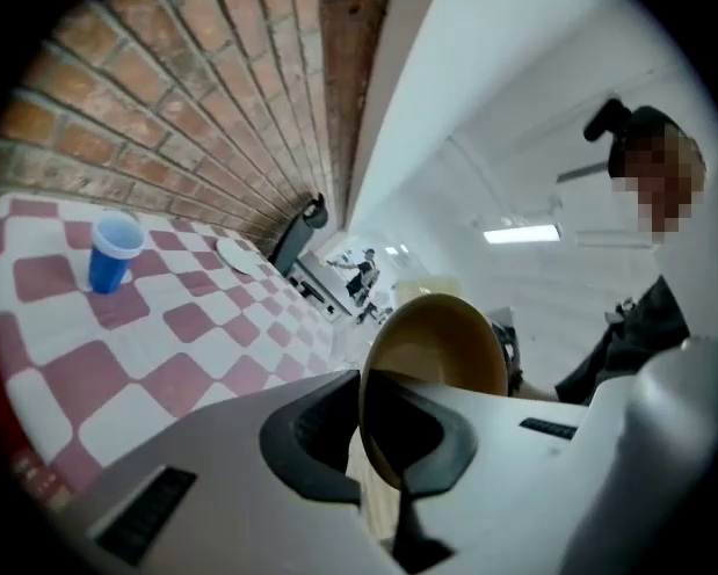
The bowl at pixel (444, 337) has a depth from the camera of 138 millimetres.
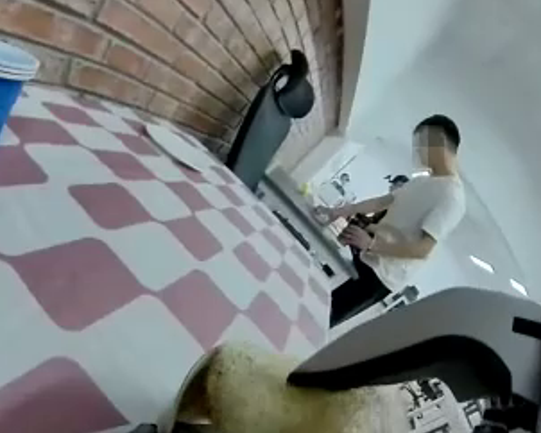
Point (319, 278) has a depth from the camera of 681 millimetres.
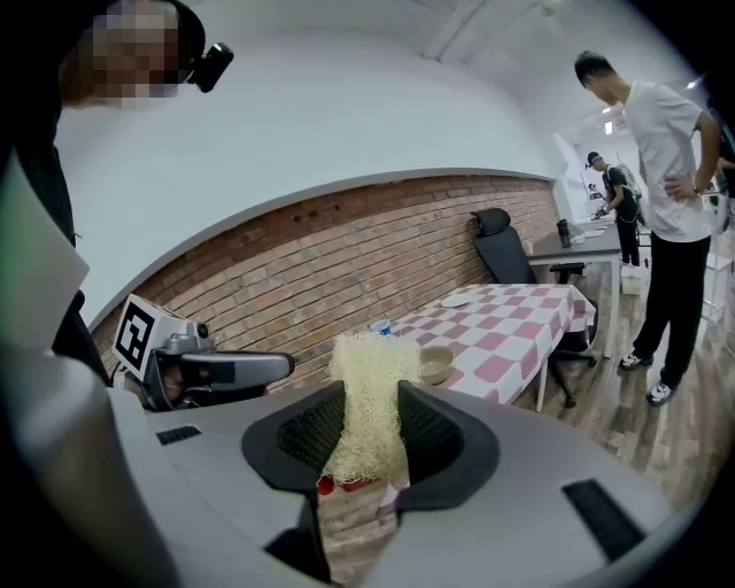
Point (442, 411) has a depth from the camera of 68 millimetres.
